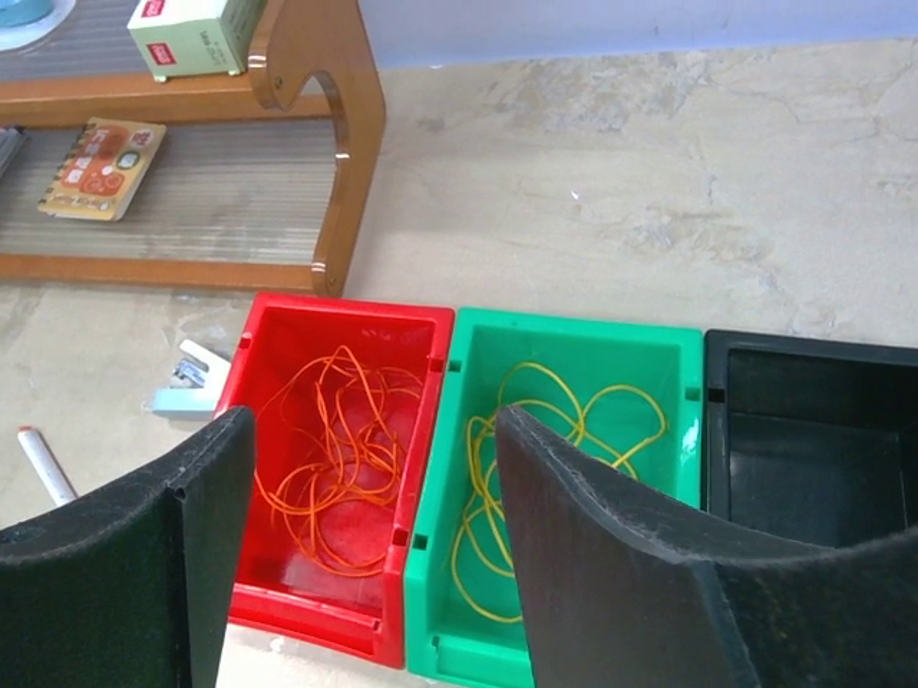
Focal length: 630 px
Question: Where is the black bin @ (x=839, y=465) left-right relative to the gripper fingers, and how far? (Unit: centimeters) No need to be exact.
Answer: 25 cm to the right

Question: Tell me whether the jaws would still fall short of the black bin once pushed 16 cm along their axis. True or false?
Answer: False

